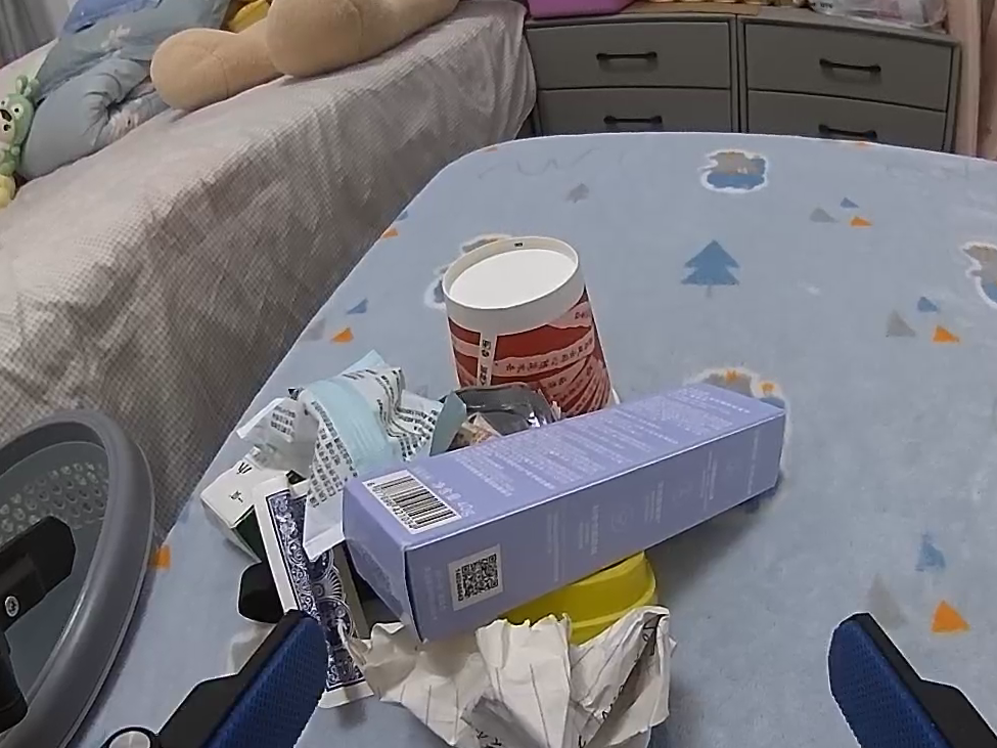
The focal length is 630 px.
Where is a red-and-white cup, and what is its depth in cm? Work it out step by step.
Position in the image: (520, 327)
Edge pixels: (450, 342), (592, 313)
Apparent span = sqrt((592 - 450)^2 + (342 - 313)^2) = 145 px
True span ≈ 5.5 cm
Depth = focal length * true span / apparent span = 630 * 5.5 / 145 = 23.9 cm
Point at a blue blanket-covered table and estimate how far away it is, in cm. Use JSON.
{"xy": [987, 473], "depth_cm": 23.3}
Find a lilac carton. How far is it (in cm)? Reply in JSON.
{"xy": [569, 496], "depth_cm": 16.6}
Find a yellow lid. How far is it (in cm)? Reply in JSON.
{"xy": [588, 587], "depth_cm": 17.8}
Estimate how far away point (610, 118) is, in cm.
126.9
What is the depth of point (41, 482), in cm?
32.4
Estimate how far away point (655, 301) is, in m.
0.342
